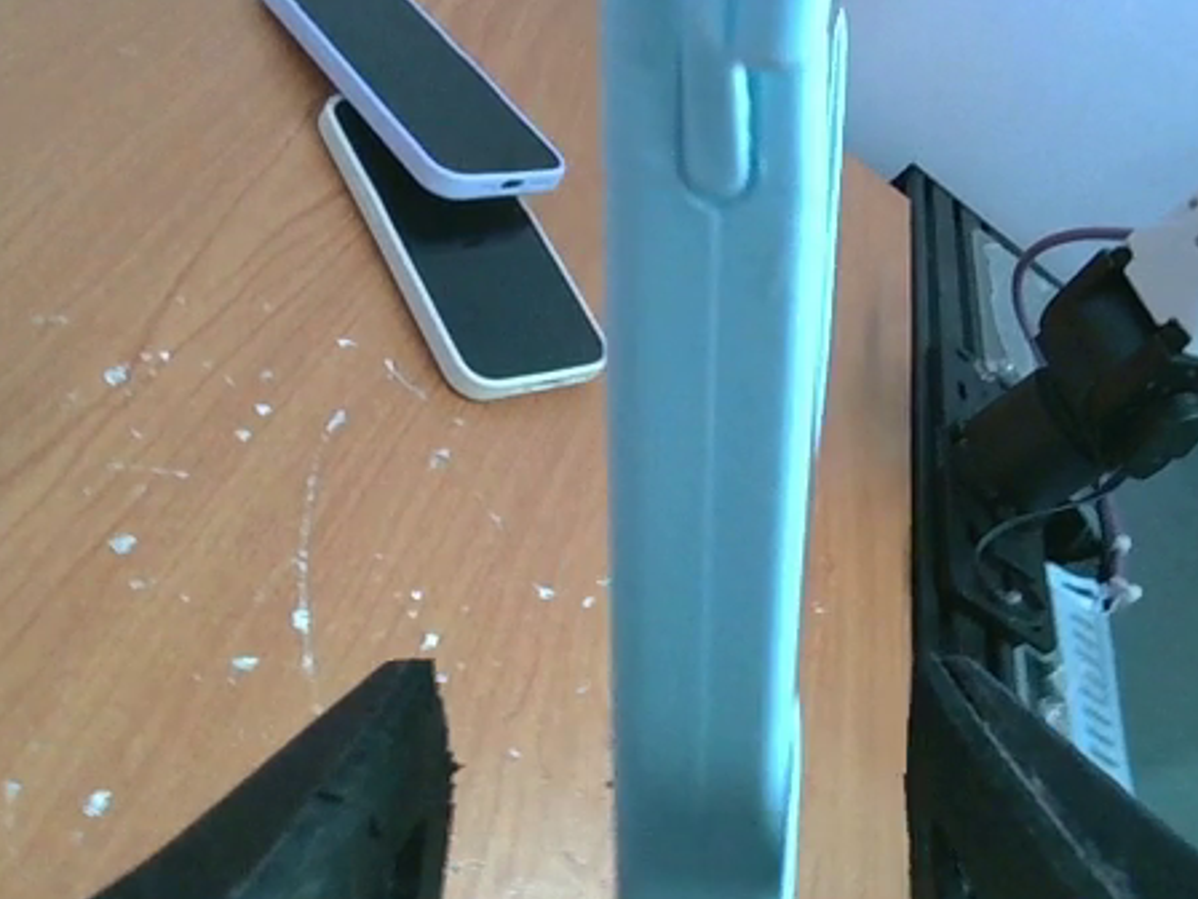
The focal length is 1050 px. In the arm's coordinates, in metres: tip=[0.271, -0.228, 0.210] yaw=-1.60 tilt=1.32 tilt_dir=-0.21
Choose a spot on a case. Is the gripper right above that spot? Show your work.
Case: at (712, 367)
Spot straight below the gripper: below the picture
Offset right in the picture: about -0.025 m
Offset up in the picture: about -0.003 m
Picture right, in the arm's axes = (cos(yaw), sin(yaw)) = (cos(-1.60), sin(-1.60)) = (-0.029, -1.000)
Picture up, in the arm's axes = (-sin(yaw), cos(yaw)) = (1.000, -0.029)
Move = offset right * picture right + offset up * picture up = -0.025 * (-0.029, -1.000) + (-0.003) * (1.000, -0.029) = (-0.002, 0.025) m
New position = tip + move = (0.271, -0.228) + (-0.002, 0.025) = (0.269, -0.203) m
Distance to move = sqrt((-0.002)^2 + 0.025^2) = 0.025 m
Lined up (within 0.02 m)? 0.025 >= 0.02, so no
